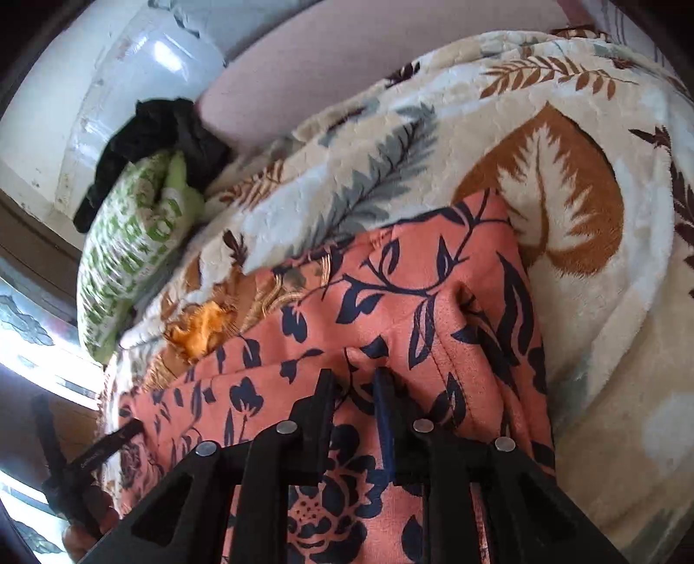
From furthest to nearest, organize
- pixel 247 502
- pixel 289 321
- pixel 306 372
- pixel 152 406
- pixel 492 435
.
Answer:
pixel 152 406 > pixel 289 321 > pixel 306 372 > pixel 492 435 > pixel 247 502

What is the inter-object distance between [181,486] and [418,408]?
0.270 feet

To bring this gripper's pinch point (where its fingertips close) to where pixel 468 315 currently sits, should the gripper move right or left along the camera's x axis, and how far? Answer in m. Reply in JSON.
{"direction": "right", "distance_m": 0.039}

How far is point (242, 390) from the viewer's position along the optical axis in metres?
0.141

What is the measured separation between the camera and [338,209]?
198mm

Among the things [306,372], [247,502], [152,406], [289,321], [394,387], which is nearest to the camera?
[247,502]

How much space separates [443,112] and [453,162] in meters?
0.080

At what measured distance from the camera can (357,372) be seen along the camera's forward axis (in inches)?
4.57

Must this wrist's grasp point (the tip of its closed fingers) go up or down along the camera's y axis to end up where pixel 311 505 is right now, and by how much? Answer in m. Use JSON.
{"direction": "down", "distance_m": 0.055}

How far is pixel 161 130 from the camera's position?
0.315 m

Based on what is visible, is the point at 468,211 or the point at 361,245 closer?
the point at 468,211

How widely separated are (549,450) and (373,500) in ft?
0.227

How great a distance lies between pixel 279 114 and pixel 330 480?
0.411 metres

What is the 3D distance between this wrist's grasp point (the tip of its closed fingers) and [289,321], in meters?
0.054

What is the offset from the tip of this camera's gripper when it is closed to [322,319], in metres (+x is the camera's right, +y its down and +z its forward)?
(-0.017, -0.030, 0.011)

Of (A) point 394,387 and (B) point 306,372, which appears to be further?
(B) point 306,372

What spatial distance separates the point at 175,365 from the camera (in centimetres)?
22.7

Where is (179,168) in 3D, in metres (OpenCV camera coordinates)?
(-0.305, -0.243, 0.352)

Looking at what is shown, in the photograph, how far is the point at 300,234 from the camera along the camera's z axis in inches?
8.32

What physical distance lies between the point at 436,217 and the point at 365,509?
13.4 cm

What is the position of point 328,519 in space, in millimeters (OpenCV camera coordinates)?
(-11, 94, 89)

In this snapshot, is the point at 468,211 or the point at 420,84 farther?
the point at 420,84

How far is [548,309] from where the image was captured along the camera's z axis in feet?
0.309

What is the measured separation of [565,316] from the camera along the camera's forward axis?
88mm

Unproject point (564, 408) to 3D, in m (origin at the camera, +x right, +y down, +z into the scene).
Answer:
(0.082, 0.039, 0.072)

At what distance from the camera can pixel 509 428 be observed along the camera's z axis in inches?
2.64

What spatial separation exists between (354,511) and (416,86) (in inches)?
14.33
